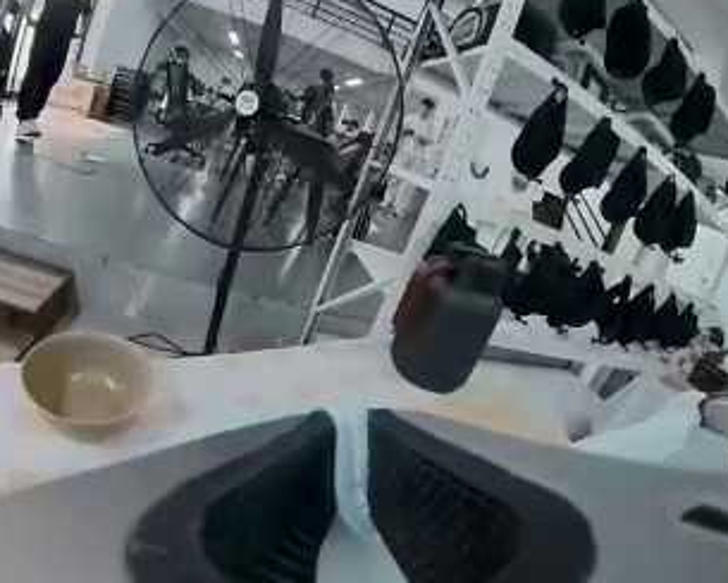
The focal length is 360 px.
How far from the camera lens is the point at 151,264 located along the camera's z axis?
1.46m

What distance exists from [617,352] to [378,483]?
1775 millimetres

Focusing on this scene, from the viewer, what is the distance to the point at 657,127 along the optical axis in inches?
49.75

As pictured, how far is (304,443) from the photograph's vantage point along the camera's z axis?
0.295 feet

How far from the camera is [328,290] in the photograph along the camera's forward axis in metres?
1.61

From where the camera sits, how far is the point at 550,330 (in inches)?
51.34

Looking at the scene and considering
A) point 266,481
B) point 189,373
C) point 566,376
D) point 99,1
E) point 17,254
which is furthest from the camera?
point 99,1

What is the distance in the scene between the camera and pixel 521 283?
1.12 metres

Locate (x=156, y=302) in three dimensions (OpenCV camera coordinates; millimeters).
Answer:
(-921, 69, 1475)

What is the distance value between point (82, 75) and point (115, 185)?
3.60m

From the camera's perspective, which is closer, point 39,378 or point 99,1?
point 39,378

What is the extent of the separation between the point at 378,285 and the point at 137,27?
6125 mm

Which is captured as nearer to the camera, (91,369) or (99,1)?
(91,369)

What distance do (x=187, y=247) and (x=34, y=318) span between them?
2.845 feet

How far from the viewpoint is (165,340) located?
4.959 feet

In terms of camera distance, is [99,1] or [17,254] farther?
[99,1]

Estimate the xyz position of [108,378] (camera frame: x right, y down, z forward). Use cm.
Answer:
(-24.8, 9.4, 31.0)

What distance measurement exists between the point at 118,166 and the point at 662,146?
3.62 metres

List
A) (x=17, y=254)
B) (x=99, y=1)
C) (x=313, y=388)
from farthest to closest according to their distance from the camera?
(x=99, y=1) > (x=17, y=254) > (x=313, y=388)

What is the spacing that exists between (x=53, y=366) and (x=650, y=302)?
6.113ft

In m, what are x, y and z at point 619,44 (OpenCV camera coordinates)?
(0.801, -0.718, 0.819)

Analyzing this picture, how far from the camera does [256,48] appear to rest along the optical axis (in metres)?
0.78

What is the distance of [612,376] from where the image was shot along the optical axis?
7.779 ft
